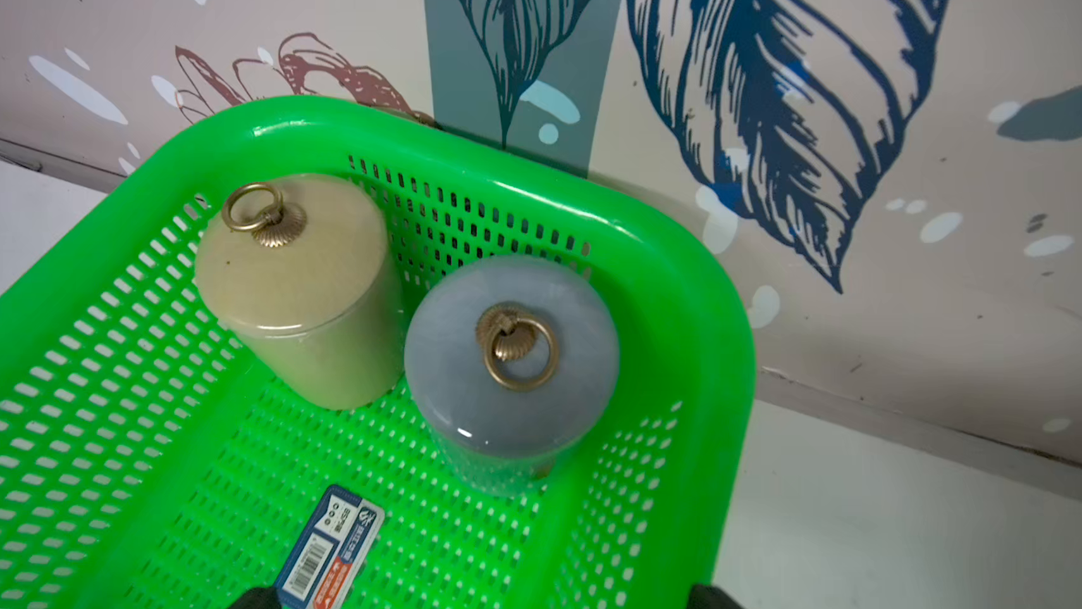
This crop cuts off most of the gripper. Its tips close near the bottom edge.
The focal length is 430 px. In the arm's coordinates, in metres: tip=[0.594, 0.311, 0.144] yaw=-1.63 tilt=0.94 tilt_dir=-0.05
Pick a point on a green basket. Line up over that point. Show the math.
Green basket: at (104, 470)
Going straight down, the gripper lands at: (485, 604)
Offset right in the picture ≈ -0.179 m
Offset up in the picture ≈ 0.049 m
Picture right, in the arm's axes = (cos(yaw), sin(yaw)) = (cos(-1.63), sin(-1.63)) = (-0.059, -0.998)
Picture up, in the arm's axes = (-sin(yaw), cos(yaw)) = (0.998, -0.059)
Move = offset right · picture right + offset up · picture up = -0.179 · (-0.059, -0.998) + 0.049 · (0.998, -0.059) = (0.059, 0.176) m
New position = tip + move = (0.594, 0.311) + (0.059, 0.176) = (0.653, 0.487) m
Length of the move = √(0.059² + 0.176²) = 0.186 m
Lined up before the move (within 0.02 m)? 0.186 ≥ 0.02, so no
